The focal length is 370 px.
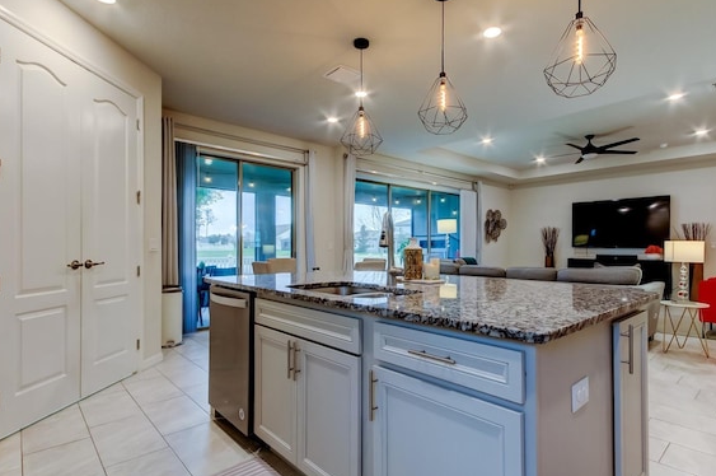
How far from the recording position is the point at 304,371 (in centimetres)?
173

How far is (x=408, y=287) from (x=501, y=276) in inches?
99.8

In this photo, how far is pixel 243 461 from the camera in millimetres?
2011

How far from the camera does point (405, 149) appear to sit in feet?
20.4

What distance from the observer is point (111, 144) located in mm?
3135

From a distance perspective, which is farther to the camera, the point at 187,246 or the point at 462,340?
the point at 187,246

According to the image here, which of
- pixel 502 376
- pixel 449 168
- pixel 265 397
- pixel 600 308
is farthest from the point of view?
pixel 449 168

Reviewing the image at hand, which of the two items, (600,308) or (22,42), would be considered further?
(22,42)

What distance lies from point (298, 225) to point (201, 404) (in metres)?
3.35

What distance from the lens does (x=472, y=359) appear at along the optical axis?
107cm

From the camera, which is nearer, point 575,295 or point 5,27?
point 575,295

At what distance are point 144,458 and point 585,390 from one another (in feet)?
7.30

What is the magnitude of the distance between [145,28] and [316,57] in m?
1.31

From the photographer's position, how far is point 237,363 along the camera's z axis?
2.23 m

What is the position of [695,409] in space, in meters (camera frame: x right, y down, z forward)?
(2.44, 1.23, 2.57)

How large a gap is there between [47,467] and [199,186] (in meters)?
3.62

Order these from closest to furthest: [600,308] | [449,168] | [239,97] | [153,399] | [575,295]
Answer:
[600,308]
[575,295]
[153,399]
[239,97]
[449,168]

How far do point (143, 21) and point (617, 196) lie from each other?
28.1ft

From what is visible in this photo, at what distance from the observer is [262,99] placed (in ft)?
13.9

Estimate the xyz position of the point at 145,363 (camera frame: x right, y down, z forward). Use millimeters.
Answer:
(-1949, 1154, 3529)

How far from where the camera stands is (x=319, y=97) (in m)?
4.12

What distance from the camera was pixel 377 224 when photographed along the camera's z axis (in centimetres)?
714

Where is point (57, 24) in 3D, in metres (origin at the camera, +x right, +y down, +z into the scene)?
(-2.08, -1.48, 2.66)
